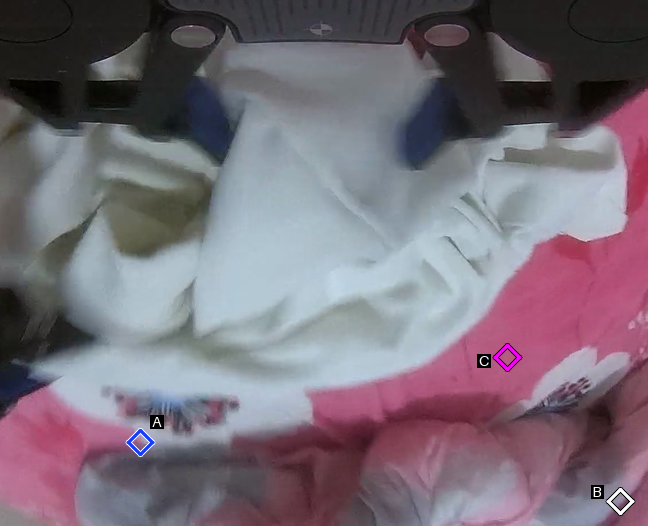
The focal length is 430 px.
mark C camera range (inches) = 14.7
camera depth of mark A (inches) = 14.8
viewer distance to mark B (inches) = 14.3
